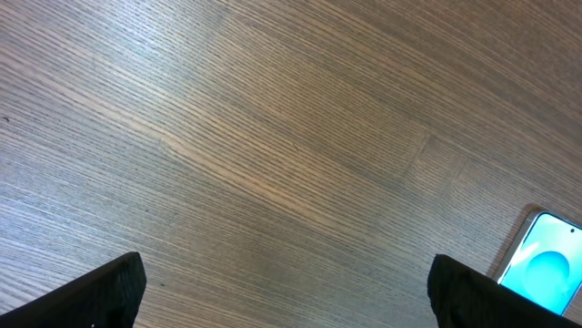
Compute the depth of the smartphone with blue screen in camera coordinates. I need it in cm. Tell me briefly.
Estimated at 23.8 cm.
